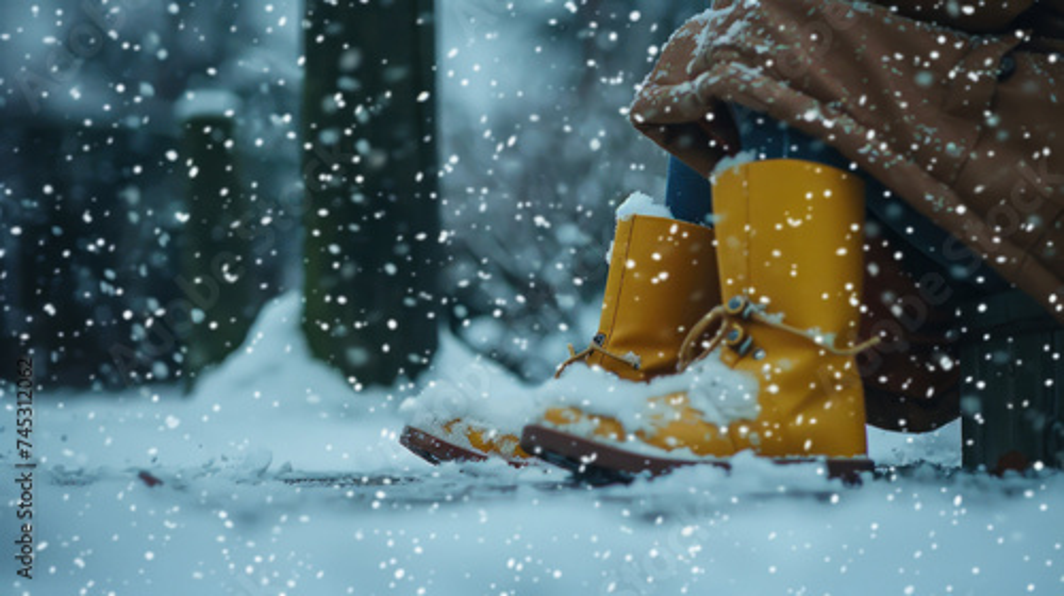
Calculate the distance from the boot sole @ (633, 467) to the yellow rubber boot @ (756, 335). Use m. about 0.17 m
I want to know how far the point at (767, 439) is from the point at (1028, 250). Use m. about 0.27 m
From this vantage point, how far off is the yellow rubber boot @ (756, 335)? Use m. about 1.44 m
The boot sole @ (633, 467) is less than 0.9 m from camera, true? no
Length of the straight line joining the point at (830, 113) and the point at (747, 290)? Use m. about 0.16 m
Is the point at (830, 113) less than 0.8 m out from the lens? no
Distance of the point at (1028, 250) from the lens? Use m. about 1.44 m
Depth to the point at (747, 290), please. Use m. about 1.45 m
